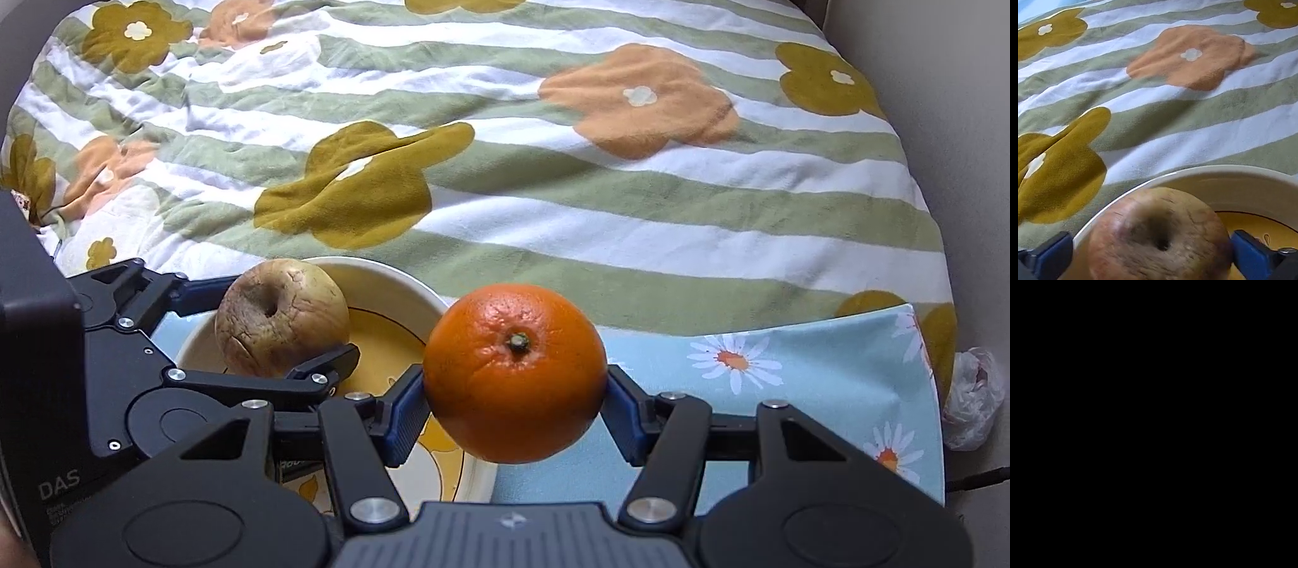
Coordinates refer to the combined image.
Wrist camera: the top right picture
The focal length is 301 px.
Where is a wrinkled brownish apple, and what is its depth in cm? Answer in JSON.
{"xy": [1158, 253], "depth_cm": 12.1}
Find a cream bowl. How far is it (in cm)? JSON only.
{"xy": [1297, 199], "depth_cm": 16.9}
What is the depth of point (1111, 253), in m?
0.123
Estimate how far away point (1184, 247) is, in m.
0.123
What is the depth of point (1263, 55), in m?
0.604
